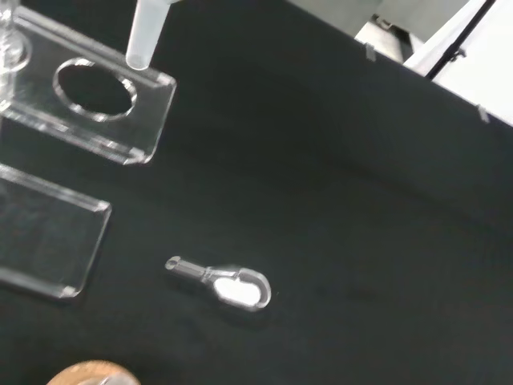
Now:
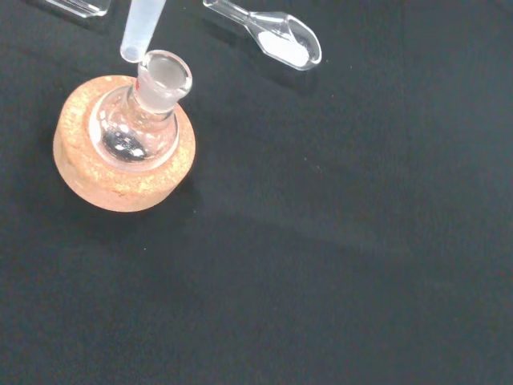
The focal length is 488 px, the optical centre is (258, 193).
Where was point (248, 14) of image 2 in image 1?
[205, 270]
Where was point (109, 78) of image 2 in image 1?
[76, 367]
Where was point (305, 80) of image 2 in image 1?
[257, 317]
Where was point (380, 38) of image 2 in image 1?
[327, 262]
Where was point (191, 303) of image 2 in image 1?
out of view
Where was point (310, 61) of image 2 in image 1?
[261, 302]
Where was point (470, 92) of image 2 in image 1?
[414, 301]
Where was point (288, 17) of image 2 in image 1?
[240, 269]
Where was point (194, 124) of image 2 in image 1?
[151, 384]
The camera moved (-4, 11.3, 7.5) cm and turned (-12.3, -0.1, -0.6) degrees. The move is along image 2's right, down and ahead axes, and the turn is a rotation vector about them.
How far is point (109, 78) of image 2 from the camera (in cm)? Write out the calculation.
Same point in image 1: (76, 367)
Lens distortion: small
With the camera's turn undone = (76, 367) rotated by (12.3, 0.1, 0.6) degrees = (85, 254)
Disparity in y = 254 - 78 = 176 px
Pixels from centre = 254 - 193 = 61 px
Depth = (focal length * move down - pixels from centre * move ahead) / disparity = (488 * 11.3 - 61 * 7.5) / 176 = (5514.4 - 457.5) / 176 = 5056.9 / 176 = 28.7 cm
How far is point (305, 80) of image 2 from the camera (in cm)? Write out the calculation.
Same point in image 1: (257, 317)
Lens distortion: small
With the camera's turn undone = (257, 317) rotated by (12.3, 0.1, 0.6) degrees = (257, 210)
Disparity in y = 210 - 80 = 130 px
Pixels from centre = 210 - 193 = 17 px
Depth = (focal length * move down - pixels from centre * move ahead) / disparity = (488 * 11.3 - 17 * 7.5) / 130 = (5514.4 - 127.5) / 130 = 5386.9 / 130 = 41.4 cm
